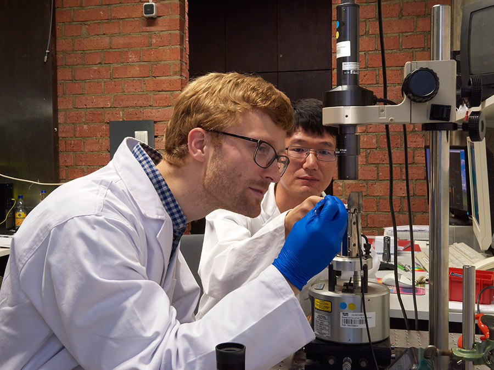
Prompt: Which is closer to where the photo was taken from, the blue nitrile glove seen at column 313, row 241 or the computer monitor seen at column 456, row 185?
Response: The blue nitrile glove is in front.

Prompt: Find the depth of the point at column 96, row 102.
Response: Approximately 3.26 metres.

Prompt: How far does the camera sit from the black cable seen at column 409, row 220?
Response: I'd say 1.45 metres.

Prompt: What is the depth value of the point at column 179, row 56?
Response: It's about 3.13 metres away.

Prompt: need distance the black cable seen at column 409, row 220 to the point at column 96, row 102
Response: Looks like 2.11 metres.

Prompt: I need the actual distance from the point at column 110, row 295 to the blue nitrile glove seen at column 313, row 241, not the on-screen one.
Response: Roughly 0.41 metres.

